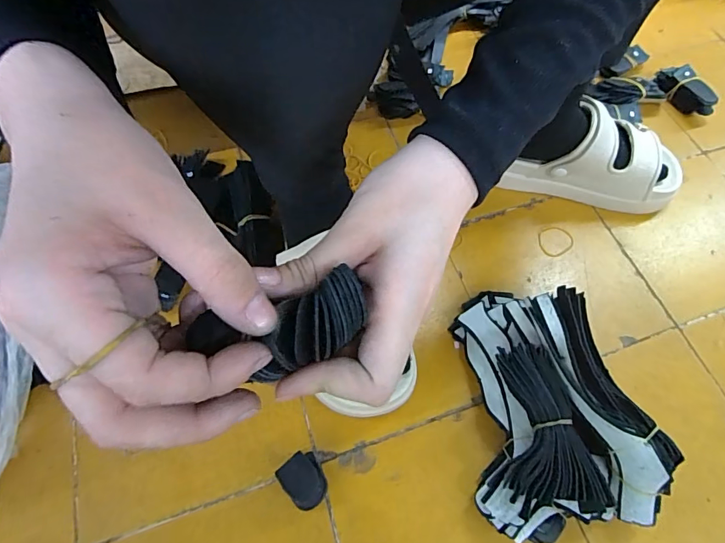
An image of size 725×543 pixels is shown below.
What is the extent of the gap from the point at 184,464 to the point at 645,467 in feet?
1.272

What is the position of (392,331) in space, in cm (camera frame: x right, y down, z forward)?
(1.2, 2.3, 17.1)

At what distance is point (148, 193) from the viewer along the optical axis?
0.150 m

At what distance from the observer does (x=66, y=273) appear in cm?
13.9

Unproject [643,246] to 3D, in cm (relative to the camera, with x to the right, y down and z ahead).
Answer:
(33.7, -3.0, 50.2)

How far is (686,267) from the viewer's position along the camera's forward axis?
0.486 metres

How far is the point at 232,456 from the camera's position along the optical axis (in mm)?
415

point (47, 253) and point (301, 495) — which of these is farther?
point (301, 495)

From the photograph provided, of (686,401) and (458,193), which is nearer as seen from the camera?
(458,193)

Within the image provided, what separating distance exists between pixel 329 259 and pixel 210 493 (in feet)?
1.028

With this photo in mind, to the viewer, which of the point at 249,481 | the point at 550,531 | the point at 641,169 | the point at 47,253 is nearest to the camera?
the point at 47,253

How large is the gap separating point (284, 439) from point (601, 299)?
0.364m

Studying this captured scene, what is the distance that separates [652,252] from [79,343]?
1.839 feet

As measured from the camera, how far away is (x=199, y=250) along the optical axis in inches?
5.98

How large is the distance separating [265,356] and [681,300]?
49.5 centimetres

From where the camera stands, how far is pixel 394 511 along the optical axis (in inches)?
15.13

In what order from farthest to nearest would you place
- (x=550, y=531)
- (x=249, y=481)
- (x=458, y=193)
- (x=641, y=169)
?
(x=641, y=169)
(x=249, y=481)
(x=550, y=531)
(x=458, y=193)

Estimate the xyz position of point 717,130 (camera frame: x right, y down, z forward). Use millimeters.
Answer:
(499, -198, 580)

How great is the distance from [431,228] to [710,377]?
1.386 feet

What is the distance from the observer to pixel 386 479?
1.303 ft

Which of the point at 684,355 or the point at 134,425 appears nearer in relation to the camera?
the point at 134,425

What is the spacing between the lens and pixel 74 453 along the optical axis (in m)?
0.417

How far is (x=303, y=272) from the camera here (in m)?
0.185
